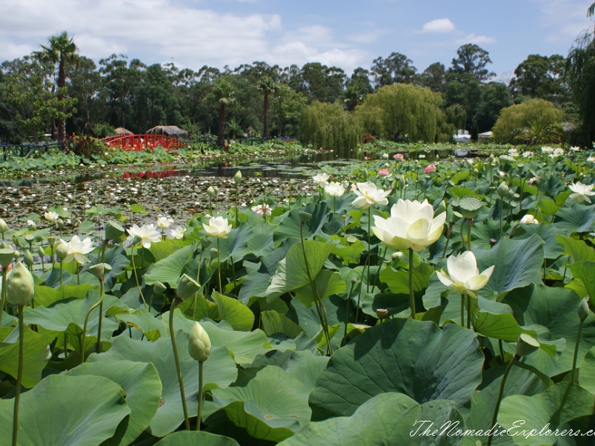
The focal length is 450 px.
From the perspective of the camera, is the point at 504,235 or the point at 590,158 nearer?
the point at 504,235

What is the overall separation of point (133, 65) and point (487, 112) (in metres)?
33.8

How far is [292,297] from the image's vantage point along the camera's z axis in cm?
130

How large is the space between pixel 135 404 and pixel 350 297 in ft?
2.22

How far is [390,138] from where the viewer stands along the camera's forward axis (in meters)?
27.3

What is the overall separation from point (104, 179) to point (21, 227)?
5037 mm

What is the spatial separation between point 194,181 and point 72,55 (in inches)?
413

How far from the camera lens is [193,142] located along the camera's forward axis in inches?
892

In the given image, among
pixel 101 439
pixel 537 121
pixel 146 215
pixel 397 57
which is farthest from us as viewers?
pixel 397 57

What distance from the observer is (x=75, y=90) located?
116ft

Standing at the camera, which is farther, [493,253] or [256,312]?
[256,312]

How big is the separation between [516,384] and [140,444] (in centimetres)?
53

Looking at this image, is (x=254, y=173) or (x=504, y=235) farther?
(x=254, y=173)

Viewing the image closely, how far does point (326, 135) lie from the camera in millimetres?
19571

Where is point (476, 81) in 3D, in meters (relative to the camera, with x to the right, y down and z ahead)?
(20.38, -16.05, 51.89)

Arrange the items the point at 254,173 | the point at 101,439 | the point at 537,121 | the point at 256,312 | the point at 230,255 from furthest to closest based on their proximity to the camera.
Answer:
the point at 537,121, the point at 254,173, the point at 230,255, the point at 256,312, the point at 101,439

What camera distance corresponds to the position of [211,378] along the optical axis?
67 centimetres

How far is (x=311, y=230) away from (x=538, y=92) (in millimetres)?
50084

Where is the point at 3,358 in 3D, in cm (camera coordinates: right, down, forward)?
(-43, 20, 65)

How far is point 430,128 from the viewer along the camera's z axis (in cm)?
2424

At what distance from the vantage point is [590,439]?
45 cm

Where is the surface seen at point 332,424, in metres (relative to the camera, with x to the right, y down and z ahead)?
(0.04, 0.21, 0.47)

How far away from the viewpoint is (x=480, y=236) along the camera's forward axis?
1.68 meters
